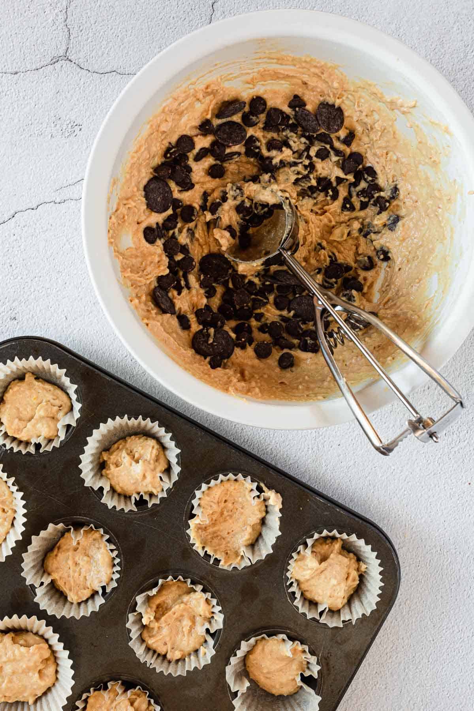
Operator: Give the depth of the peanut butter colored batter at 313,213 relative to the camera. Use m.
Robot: 0.552 m.
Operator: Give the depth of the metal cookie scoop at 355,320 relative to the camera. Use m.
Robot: 0.531 m.
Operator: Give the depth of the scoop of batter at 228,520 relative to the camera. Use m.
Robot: 0.573 m.
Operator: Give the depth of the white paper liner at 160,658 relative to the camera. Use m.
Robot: 0.570 m.
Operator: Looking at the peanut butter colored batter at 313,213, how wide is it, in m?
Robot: 0.236 m.
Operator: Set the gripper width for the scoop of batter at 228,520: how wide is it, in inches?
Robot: 1.9 in.
